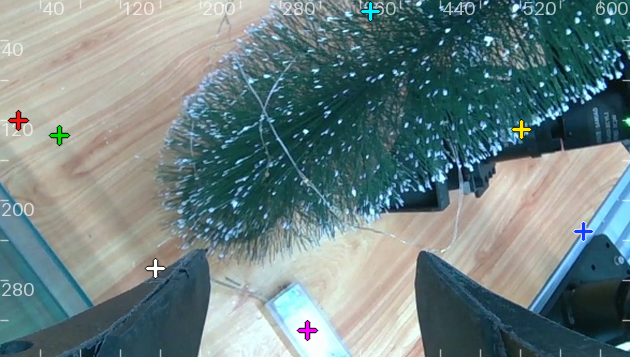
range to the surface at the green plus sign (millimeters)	352
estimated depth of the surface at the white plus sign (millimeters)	348
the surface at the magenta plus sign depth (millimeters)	361
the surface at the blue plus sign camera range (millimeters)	531
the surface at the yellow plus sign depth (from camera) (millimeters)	168
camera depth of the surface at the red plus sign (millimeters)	345
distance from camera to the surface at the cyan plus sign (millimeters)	173
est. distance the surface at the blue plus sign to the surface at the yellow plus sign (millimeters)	441
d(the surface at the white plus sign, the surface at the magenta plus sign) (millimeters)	127
